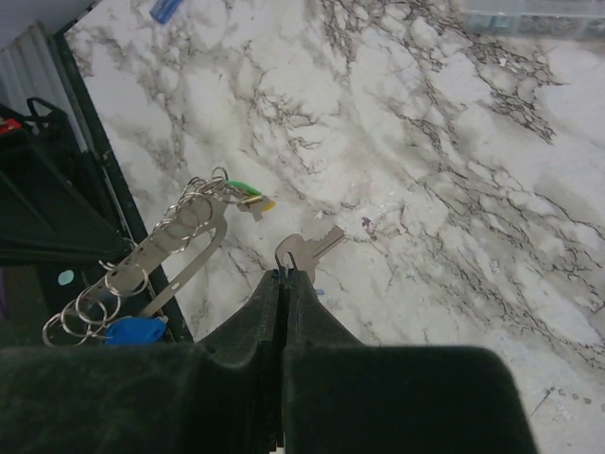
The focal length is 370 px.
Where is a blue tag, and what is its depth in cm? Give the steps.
Location: (130, 330)
Opposite edges: (107, 331), (164, 331)
Span in the image = 164 - 107 = 57 px
True span ~ 3.7 cm
Distance from the camera = focal length * true span / span in the image = 370 * 3.7 / 57 = 24.0 cm
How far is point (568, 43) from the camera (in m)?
0.328
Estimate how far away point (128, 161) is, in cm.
45.6
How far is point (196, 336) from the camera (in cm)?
37.3
